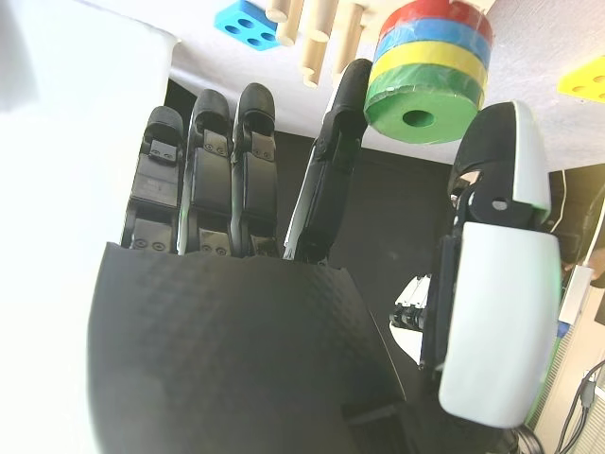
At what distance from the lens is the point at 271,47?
0.254 meters

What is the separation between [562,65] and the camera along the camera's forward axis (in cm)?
20.0

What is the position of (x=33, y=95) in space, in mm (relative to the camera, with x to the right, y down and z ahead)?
(-292, -162, 316)

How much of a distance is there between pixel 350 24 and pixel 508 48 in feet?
0.372

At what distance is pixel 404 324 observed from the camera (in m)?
0.376

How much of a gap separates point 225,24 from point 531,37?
8.02 inches

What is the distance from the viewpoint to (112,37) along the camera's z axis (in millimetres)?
288

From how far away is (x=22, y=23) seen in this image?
0.284 metres

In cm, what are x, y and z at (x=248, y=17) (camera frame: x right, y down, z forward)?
(-4.4, -15.9, 21.1)

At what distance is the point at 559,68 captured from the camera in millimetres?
204

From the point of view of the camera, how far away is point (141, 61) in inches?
11.77

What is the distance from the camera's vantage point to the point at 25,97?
31.6 centimetres

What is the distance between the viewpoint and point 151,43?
0.291 meters

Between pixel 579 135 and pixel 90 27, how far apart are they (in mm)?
497

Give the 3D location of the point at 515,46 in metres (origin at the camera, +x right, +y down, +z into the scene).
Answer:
(0.129, -0.128, 0.193)
